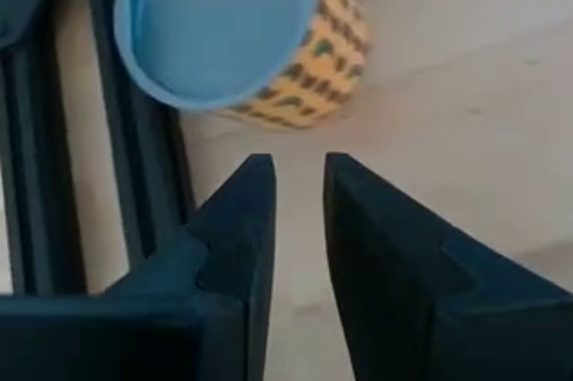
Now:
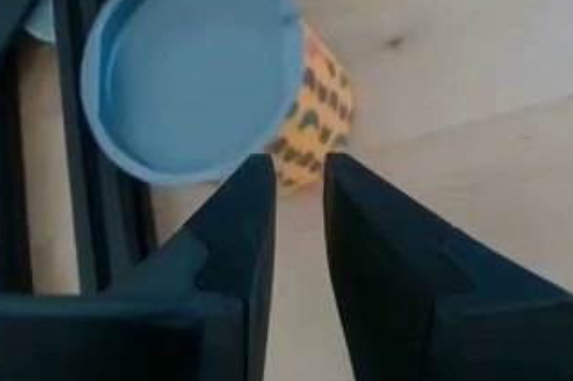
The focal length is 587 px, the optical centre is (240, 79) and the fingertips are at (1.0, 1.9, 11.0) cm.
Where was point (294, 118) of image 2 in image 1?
[309, 45]
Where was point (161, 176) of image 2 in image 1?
[190, 103]
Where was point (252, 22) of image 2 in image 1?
out of view
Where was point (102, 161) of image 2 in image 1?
[135, 93]
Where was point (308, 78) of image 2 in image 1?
[320, 7]
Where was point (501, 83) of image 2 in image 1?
[508, 11]
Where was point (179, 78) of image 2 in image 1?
[203, 14]
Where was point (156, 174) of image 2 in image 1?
[185, 101]
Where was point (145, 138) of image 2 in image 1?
[175, 70]
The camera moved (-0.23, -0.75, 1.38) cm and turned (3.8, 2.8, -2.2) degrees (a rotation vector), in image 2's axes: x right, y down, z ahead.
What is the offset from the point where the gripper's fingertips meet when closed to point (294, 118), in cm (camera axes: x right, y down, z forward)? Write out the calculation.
Match in image 1: (309, 45)
Lens distortion: small
Corrected for the turn = (309, 45) rotated by (-3.8, -2.8, 2.2) degrees = (280, 86)
Shift in y = 86 - 118 = -32 px
Pixels from centre = 86 - 79 = 7 px
Depth = (focal length × move down - pixels from centre × move ahead) / shift = (587 × (-0.75) - 7 × 1.38) / (-32) = (-440.25 - 9.66) / (-32) = -449.91 / (-32) = 14.1 cm
Right of the camera = (x - centre x) × depth / focal length = (294 - 240) × 14.1 / 587 = 1.3 cm
Down from the camera = (y - centre y) × depth / focal length = (118 - 79) × 14.1 / 587 = 0.9 cm
From the fingertips = (right, down, depth) - fingertips = (1.3, 0.9, 14.1) - (1.0, 1.9, 11.0) = (0.3, -1.0, 3.1) cm
Would closing now pinch that exact spot? no
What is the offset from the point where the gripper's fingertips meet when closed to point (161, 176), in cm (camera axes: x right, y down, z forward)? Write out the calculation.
Match in image 1: (190, 103)
Lens distortion: small
Corrected for the turn = (190, 103) rotated by (-3.8, -2.8, 2.2) degrees = (159, 140)
Shift in y = 140 - 176 = -36 px
Pixels from centre = 140 - 79 = 61 px
Depth = (focal length × move down - pixels from centre × move ahead) / shift = (587 × (-0.75) - 61 × 1.38) / (-36) = (-440.25 - 84.18) / (-36) = -524.43 / (-36) = 14.6 cm
Right of the camera = (x - centre x) × depth / focal length = (161 - 240) × 14.6 / 587 = -2.0 cm
Down from the camera = (y - centre y) × depth / focal length = (176 - 79) × 14.6 / 587 = 2.4 cm
From the fingertips = (right, down, depth) - fingertips = (-2.0, 2.4, 14.6) - (1.0, 1.9, 11.0) = (-3.0, 0.5, 3.6) cm
Would closing now pinch that exact spot? no
